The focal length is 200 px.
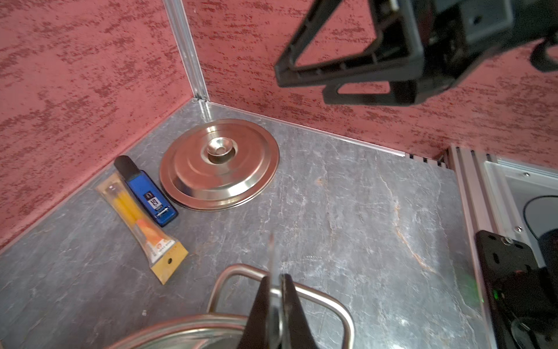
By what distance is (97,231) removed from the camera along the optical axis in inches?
13.53

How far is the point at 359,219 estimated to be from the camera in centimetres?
35.4

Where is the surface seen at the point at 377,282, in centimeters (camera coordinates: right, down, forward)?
(15.0, 15.2, 29.0)

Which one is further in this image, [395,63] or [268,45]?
[268,45]

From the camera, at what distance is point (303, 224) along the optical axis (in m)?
0.349

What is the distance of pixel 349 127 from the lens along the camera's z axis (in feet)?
1.776

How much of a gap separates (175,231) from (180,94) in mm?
437

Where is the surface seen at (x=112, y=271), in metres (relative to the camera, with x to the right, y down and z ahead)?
(-0.254, 0.143, 0.303)

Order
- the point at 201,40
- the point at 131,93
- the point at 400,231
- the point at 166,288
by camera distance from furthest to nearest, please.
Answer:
1. the point at 201,40
2. the point at 131,93
3. the point at 400,231
4. the point at 166,288

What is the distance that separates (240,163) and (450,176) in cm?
44.4

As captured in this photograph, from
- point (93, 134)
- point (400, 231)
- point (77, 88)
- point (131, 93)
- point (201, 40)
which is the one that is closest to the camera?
point (400, 231)

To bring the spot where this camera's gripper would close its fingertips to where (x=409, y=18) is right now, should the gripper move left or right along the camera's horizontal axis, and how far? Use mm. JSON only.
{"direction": "right", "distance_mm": 50}

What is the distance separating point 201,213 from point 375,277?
1.007ft

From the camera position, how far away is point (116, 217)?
35.9 cm

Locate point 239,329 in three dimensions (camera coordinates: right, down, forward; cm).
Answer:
(-2.4, 9.2, 12.4)

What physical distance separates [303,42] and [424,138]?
50.5 cm

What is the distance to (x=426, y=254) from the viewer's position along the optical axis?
31.5 cm

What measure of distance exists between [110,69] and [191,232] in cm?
37.9

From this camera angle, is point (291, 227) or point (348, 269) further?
point (291, 227)

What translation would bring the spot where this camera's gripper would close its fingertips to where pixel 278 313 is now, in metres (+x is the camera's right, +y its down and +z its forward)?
(0.001, 0.003, -0.016)

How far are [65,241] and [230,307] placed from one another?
0.309 metres

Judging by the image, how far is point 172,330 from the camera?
0.124m

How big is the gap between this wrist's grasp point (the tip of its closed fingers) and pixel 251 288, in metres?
0.224

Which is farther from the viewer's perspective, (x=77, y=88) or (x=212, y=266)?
(x=77, y=88)

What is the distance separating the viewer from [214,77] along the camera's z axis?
2.008 ft

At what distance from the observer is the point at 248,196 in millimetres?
382

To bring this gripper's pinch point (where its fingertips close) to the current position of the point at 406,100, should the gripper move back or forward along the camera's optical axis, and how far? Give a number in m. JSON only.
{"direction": "forward", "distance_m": 0.072}
